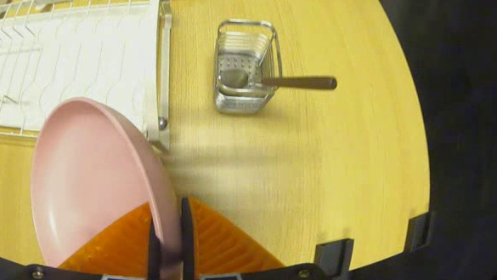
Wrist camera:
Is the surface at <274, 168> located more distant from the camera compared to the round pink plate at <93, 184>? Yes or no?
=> Yes
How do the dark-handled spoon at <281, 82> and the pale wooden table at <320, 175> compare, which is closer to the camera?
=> The dark-handled spoon
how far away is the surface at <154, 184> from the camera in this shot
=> 0.12 m
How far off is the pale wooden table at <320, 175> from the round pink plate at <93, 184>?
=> 0.27 m
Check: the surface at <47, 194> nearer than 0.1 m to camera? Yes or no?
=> No
